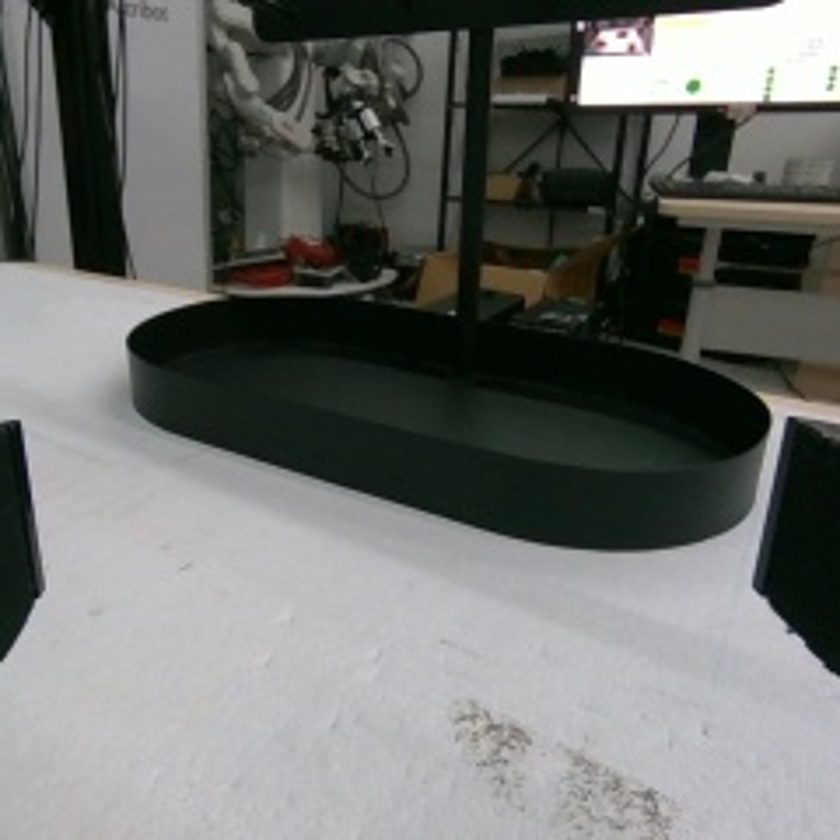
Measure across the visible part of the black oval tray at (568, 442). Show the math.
Real span ~ 25.4 cm
Opposite edges: (130, 364), (758, 475)
Span in the image = sqrt((758 - 130)**2 + (475 - 364)**2) = 638 px
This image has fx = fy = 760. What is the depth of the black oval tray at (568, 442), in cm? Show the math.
Depth = focal length * real span / span in the image = 760 * 25.4 / 638 = 30.3 cm
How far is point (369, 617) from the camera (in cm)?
21.9
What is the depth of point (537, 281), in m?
2.525
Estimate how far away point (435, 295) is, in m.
2.839
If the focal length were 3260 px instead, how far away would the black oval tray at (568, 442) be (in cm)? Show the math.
Depth = focal length * real span / span in the image = 3260 * 25.4 / 638 = 129.8 cm
